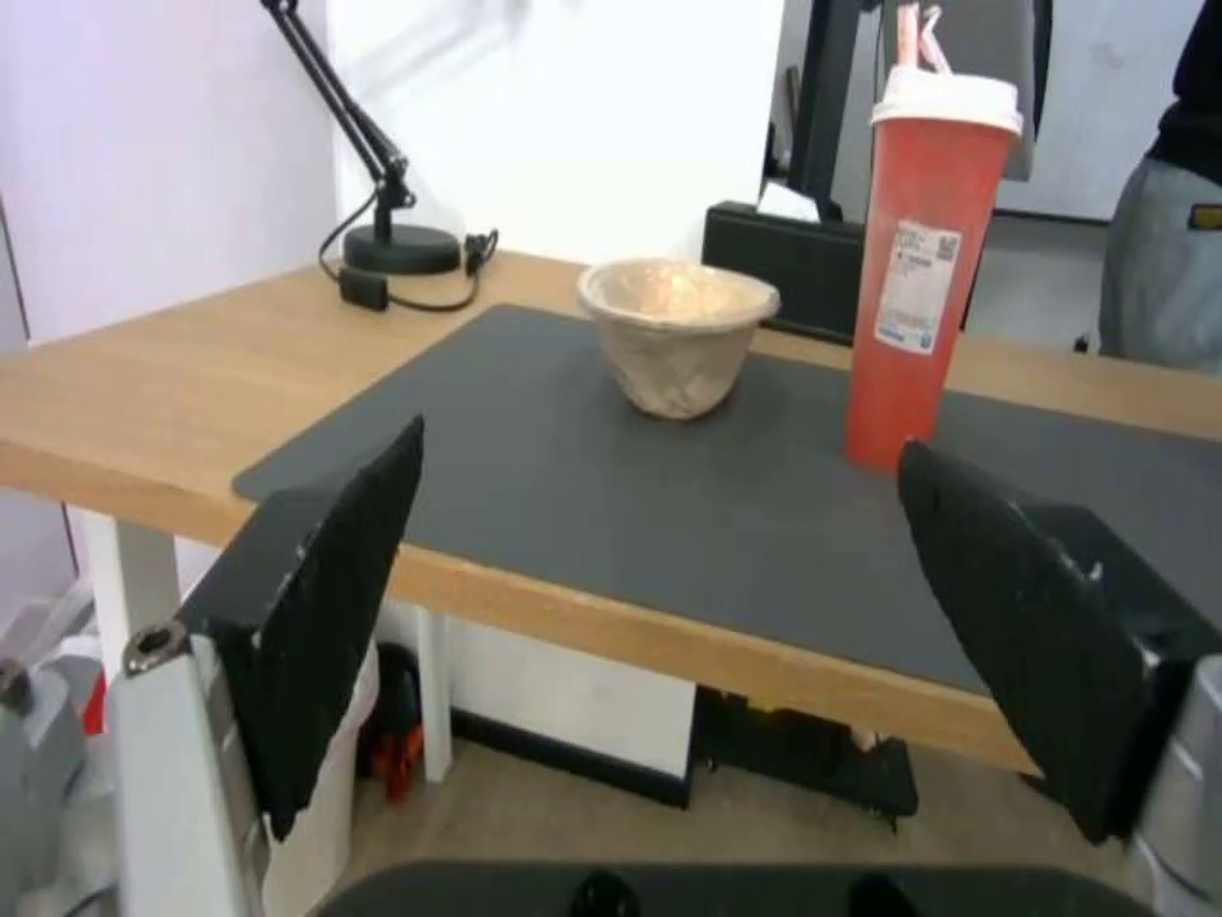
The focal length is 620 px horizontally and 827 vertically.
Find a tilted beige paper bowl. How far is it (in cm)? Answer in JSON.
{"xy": [679, 333], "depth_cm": 39.8}
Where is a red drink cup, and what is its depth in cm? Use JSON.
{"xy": [927, 269], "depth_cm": 38.1}
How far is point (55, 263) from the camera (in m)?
0.81
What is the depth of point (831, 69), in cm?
92.4
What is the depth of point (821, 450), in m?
0.45
